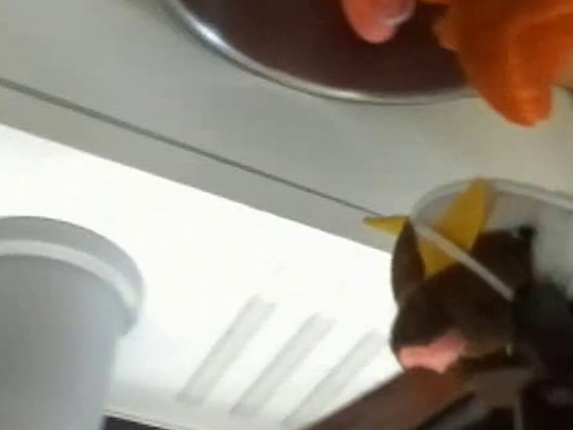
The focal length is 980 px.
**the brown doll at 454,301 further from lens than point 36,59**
nope

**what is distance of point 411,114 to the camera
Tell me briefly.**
That's 0.295 m.

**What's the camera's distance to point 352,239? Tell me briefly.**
Maybe 0.252 m.

